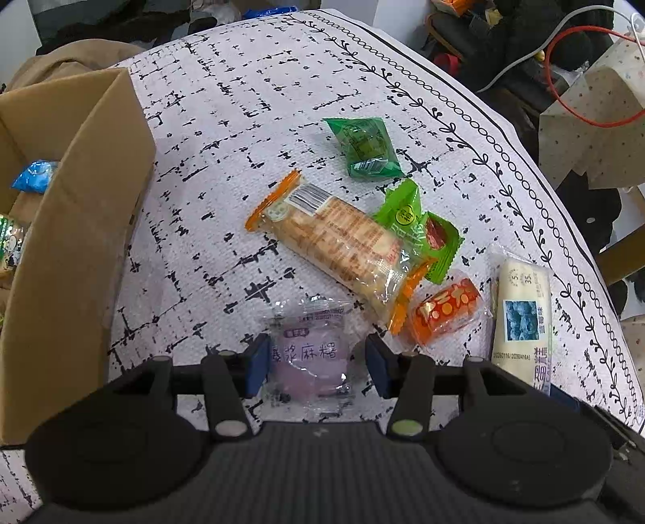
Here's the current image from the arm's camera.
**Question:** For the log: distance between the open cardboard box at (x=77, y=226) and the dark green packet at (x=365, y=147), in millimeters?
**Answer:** approximately 169 millimeters

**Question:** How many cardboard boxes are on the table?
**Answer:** There is one cardboard box.

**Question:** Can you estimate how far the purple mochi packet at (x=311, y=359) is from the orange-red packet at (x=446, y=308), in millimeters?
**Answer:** approximately 76 millimeters

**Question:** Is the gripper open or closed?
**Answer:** It is open.

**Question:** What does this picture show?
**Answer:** A black gripper with blue-tipped fingers reaches over a table with a black-and-white patterned cloth, where several wrapped snacks lie next to an open cardboard box.

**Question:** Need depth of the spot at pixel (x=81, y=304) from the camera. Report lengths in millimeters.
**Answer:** approximately 110 millimeters

